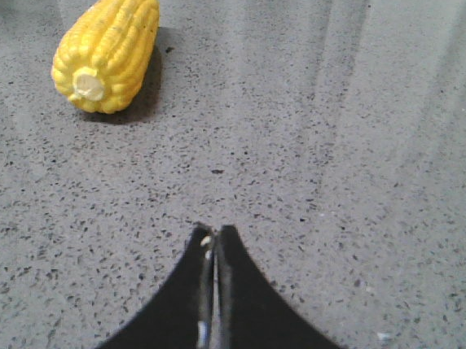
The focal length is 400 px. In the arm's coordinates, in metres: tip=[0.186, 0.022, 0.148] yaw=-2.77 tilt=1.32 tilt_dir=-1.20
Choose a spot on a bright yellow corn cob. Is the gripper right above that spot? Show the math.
Bright yellow corn cob: at (107, 47)
Going straight down, the gripper lands at: (216, 331)
Gap right in the image ≈ -0.056 m
Gap up in the image ≈ 0.134 m
Image right, in the arm's axes = (cos(yaw), sin(yaw)) = (cos(-2.77), sin(-2.77)) = (-0.932, -0.363)
Image up, in the arm's axes = (-sin(yaw), cos(yaw)) = (0.363, -0.932)
Move = gap right × image right + gap up × image up = -0.056 × (-0.932, -0.363) + 0.134 × (0.363, -0.932) = (0.101, -0.105) m
New position = tip + move = (0.186, 0.022) + (0.101, -0.105) = (0.287, -0.083) m
Length of the move = √(0.101² + (-0.105)²) = 0.146 m
Lined up (within 0.02 m)? 0.146 ≥ 0.02, so no
